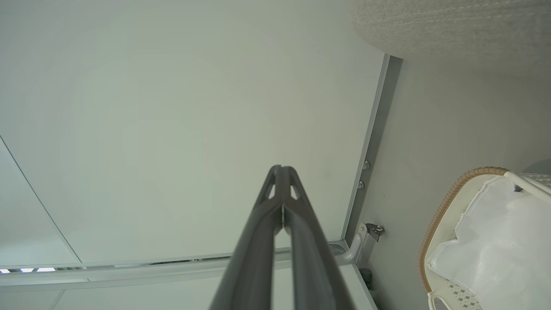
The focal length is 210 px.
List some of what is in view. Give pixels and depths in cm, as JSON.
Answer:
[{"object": "basket", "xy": [447, 207], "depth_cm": 35.5}]

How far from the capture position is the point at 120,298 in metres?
0.817

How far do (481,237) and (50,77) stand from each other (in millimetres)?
1088

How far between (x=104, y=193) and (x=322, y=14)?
91.5 cm

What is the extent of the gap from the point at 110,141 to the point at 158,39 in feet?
1.147

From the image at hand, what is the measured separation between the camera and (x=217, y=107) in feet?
2.160

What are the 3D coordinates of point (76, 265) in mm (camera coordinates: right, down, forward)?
(-860, 400, 885)

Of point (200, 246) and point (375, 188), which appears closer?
point (375, 188)

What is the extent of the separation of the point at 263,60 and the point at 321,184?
0.490 meters

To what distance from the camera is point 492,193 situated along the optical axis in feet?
1.027

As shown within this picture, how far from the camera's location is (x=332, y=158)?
31.11 inches

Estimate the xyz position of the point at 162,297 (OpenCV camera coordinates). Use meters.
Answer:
(-0.445, 0.495, 0.828)

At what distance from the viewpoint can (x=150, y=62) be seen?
58.0cm

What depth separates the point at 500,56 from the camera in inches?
6.18

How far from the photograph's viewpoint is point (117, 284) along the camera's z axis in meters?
0.871

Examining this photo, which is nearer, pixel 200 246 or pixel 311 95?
pixel 311 95

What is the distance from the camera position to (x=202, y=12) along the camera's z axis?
0.537 meters

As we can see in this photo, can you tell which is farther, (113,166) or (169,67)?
(113,166)
